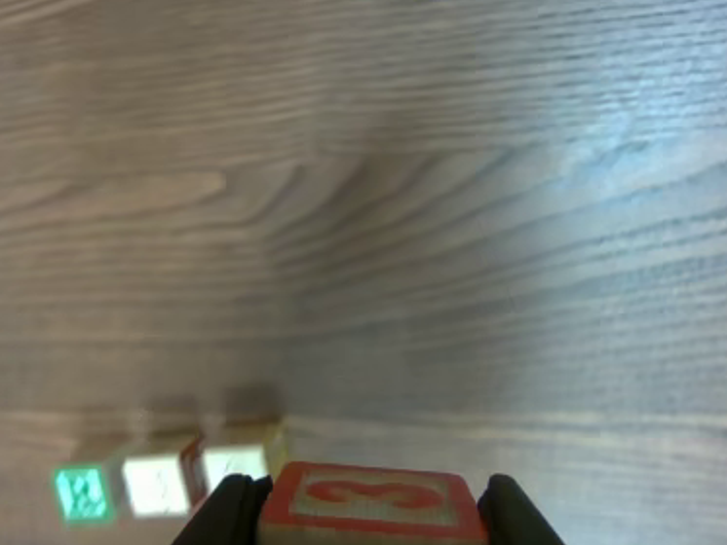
From the viewpoint of this photo, the wooden cube seen at column 371, row 522 is 3 inches away.
The vector from the green-faced cube seen at column 82, row 495 to the wooden cube seen at column 371, row 522 has a length of 11 inches.
The range from the camera to the green-faced cube seen at column 82, row 495 is 12 inches.
